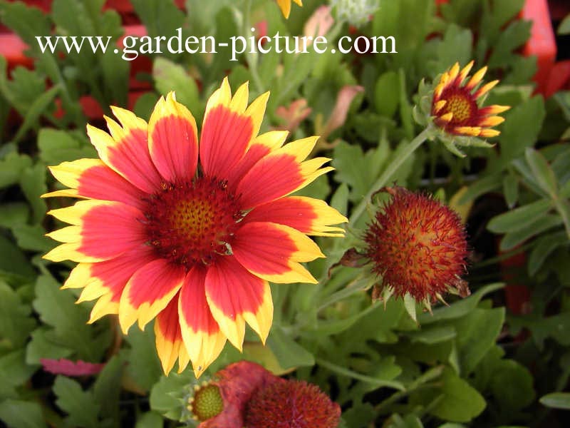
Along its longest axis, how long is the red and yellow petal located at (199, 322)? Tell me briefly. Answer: That's around 2.4cm.
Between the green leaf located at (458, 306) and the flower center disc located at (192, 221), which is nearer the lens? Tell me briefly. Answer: It's the flower center disc.
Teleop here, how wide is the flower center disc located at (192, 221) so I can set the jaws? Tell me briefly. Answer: Maybe 2.5cm.
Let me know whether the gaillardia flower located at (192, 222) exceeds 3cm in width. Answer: Yes.
